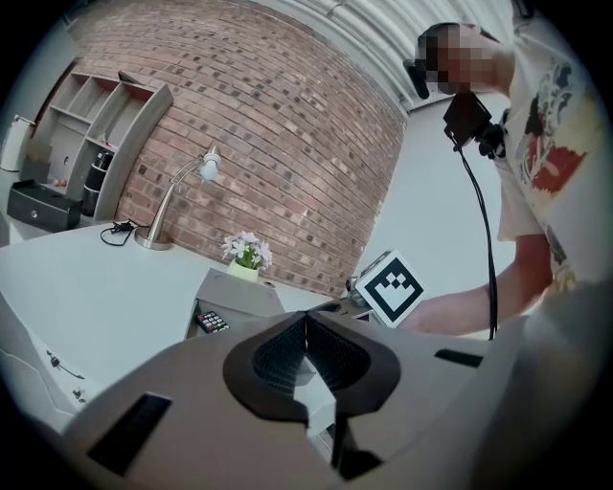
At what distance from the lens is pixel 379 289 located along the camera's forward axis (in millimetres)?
139

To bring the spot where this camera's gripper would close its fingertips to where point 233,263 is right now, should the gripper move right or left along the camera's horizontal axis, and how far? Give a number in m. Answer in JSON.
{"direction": "left", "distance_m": 0.276}

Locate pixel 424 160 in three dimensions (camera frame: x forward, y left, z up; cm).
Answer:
(81.4, -90.0, 61.3)

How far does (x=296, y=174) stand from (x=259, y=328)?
732 millimetres

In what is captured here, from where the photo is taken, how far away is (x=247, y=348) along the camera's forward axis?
0.06 meters

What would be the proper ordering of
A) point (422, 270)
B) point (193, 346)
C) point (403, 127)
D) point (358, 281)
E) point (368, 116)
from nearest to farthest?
point (193, 346), point (358, 281), point (422, 270), point (368, 116), point (403, 127)

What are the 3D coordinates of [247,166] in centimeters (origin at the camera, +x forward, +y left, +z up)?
(59.1, 26.1, 34.6)

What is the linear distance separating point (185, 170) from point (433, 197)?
4.424 ft

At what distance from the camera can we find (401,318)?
5.00 inches

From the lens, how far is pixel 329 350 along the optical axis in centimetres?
7.9

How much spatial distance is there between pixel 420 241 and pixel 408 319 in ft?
2.63

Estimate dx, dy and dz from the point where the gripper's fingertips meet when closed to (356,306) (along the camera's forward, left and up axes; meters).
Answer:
(0.055, -0.056, -0.027)

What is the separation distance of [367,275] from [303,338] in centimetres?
9.2

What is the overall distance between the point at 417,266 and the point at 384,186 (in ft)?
2.10

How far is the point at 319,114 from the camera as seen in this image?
2.204 ft

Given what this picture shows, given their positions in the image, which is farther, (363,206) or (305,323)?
(363,206)

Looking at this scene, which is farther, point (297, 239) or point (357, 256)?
point (357, 256)

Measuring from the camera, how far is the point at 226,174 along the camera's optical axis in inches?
22.04

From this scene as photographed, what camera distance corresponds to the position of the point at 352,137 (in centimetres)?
79.1

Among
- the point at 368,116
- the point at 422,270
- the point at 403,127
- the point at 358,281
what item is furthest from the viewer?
the point at 403,127

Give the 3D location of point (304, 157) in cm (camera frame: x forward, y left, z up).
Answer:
(69.2, 0.4, 44.1)

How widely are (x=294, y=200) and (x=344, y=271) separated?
0.58m

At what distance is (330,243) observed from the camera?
2.834 ft

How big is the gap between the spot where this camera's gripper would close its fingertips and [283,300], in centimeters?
51.0

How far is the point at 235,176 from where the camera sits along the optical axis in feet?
1.90

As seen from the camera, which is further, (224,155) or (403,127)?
(403,127)

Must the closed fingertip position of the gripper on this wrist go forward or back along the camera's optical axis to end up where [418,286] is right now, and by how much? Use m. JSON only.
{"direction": "forward", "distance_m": 0.021}
